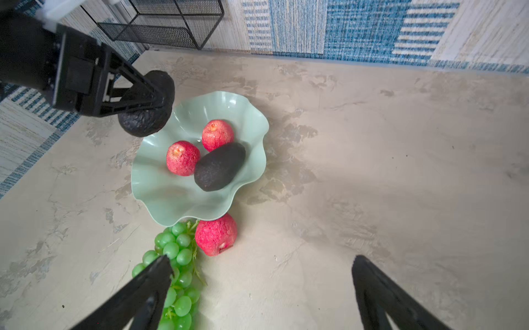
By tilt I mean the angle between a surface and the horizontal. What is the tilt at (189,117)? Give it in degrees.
52
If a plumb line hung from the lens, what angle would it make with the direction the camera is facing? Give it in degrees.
32
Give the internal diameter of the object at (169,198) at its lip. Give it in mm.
211
